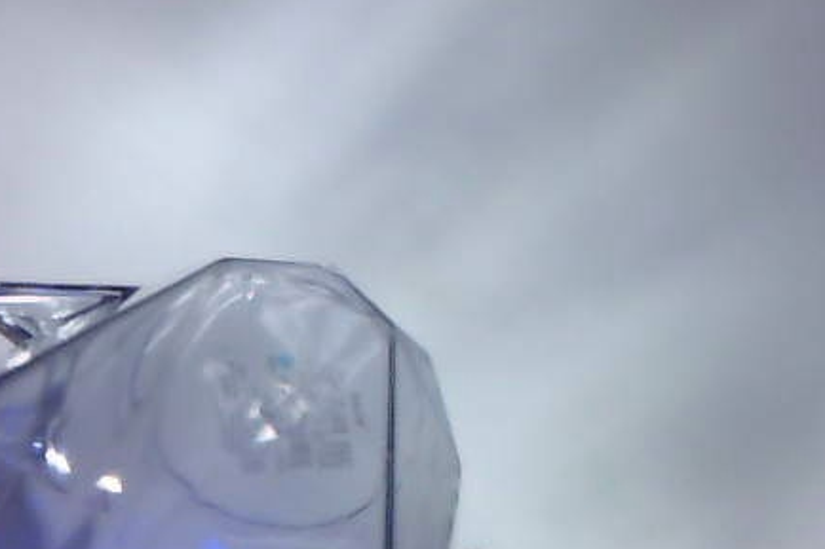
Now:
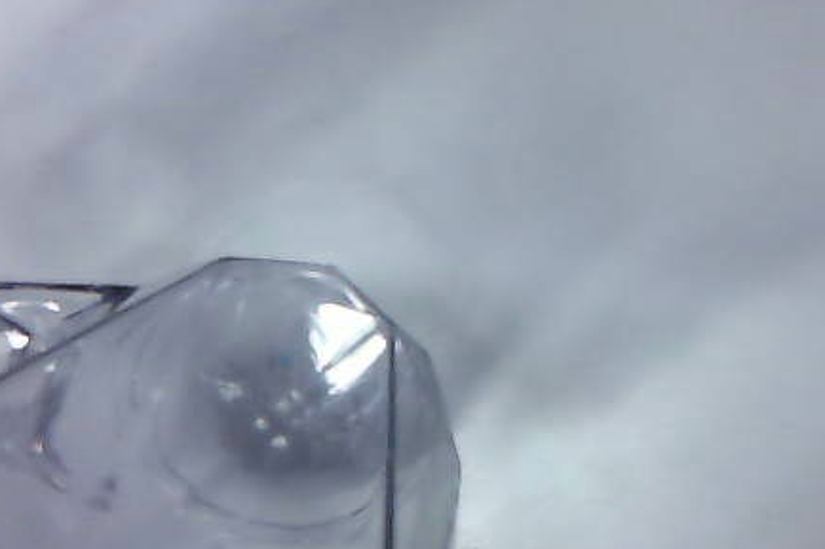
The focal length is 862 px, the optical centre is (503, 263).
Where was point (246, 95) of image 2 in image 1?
[487, 172]
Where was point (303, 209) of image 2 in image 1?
[527, 253]
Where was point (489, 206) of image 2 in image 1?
[668, 245]
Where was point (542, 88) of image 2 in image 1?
[707, 153]
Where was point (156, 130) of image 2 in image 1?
[426, 200]
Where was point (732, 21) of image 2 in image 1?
out of view
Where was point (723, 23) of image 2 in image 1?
out of view
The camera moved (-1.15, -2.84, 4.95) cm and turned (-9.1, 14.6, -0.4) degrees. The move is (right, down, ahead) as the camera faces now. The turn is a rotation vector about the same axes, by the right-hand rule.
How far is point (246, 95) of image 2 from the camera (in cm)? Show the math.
Match in image 1: (487, 172)
Lens distortion: small
With the camera's turn undone = (487, 172) rotated by (9.1, -14.6, 0.4) degrees = (258, 22)
Shift in y = 22 - 95 = -73 px
Pixels from centre = 22 - 263 = -241 px
Depth = (focal length · move down - pixels from centre · move ahead) / shift = (862 · (-2.84) - (-241) · 4.95) / (-73) = (-2448.08 - (-1192.95)) / (-73) = -1255.13 / (-73) = 17.2 cm
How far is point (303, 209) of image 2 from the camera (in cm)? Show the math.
Match in image 1: (527, 253)
Lens distortion: small
With the camera's turn undone = (527, 253) rotated by (9.1, -14.6, 0.4) degrees = (303, 111)
Shift in y = 111 - 209 = -98 px
Pixels from centre = 111 - 263 = -152 px
Depth = (focal length · move down - pixels from centre · move ahead) / shift = (862 · (-2.84) - (-152) · 4.95) / (-98) = (-2448.08 - (-752.4)) / (-98) = -1695.68 / (-98) = 17.3 cm
